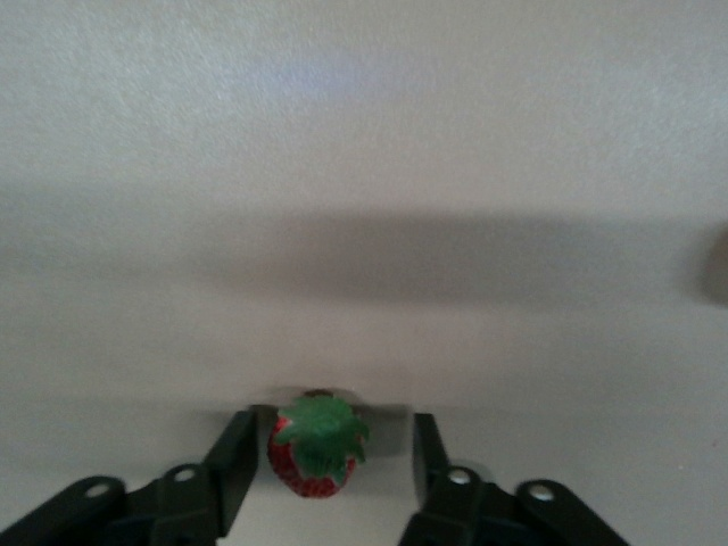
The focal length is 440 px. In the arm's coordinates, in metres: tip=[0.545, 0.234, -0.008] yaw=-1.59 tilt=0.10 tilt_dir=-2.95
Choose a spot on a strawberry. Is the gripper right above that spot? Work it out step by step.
Strawberry: pixel (316, 438)
Going straight down, the gripper lands at: (337, 434)
Gap right in the picture ≈ -0.005 m
Gap up in the picture ≈ 0.015 m
Picture right, in the arm's axes = (cos(yaw), sin(yaw)) = (cos(-1.59), sin(-1.59)) = (-0.019, -1.000)
Picture up, in the arm's axes = (-sin(yaw), cos(yaw)) = (1.000, -0.019)
Move = gap right * picture right + gap up * picture up = -0.005 * (-0.019, -1.000) + 0.015 * (1.000, -0.019) = (0.015, 0.005) m
New position = tip + move = (0.545, 0.234) + (0.015, 0.005) = (0.560, 0.239) m
Distance to move = sqrt(0.015^2 + 0.005^2) = 0.016 m
Lined up (within 0.02 m)? 0.016 < 0.02, so yes
